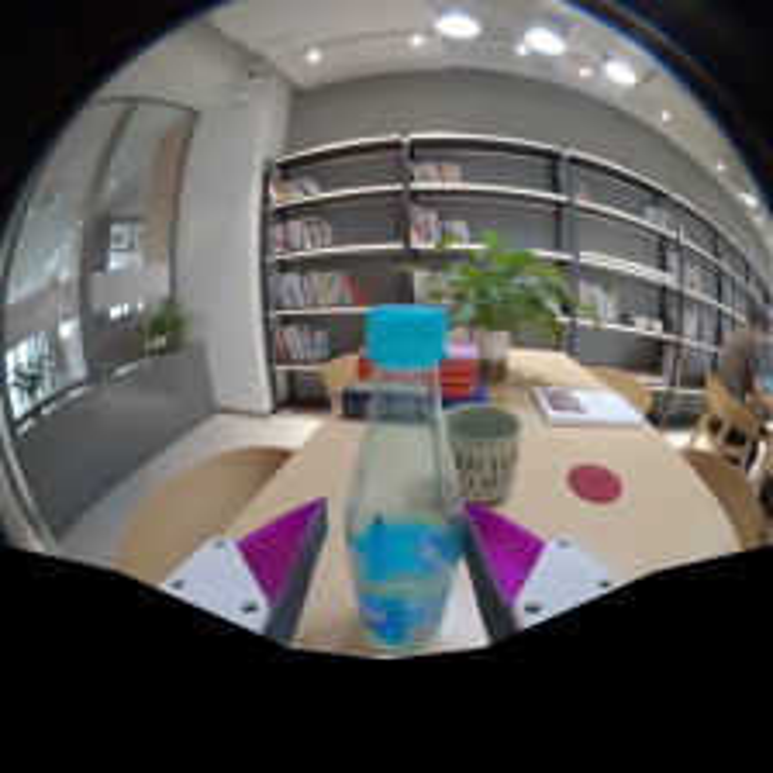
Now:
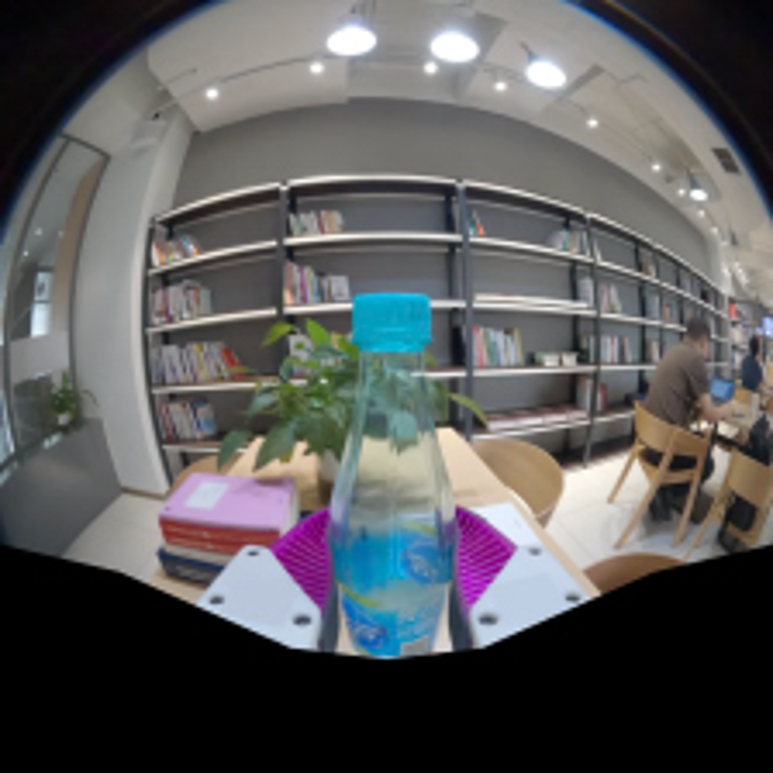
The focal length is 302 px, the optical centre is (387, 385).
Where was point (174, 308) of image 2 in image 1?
[295, 240]
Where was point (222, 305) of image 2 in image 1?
[346, 238]
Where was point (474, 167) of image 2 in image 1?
[575, 138]
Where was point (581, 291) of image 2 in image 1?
[669, 265]
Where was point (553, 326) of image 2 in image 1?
[645, 292]
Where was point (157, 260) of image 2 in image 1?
[275, 197]
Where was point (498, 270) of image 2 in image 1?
[599, 233]
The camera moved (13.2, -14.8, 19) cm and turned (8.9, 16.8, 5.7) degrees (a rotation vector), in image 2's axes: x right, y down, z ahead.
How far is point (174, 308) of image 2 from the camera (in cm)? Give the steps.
In image 1: (295, 240)
Lens distortion: too large to triangulate
Depth by eye ≈ 161.2 cm
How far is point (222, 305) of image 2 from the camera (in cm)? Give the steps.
In image 1: (346, 238)
Lens distortion: too large to triangulate
Depth by eye ≈ 182.3 cm
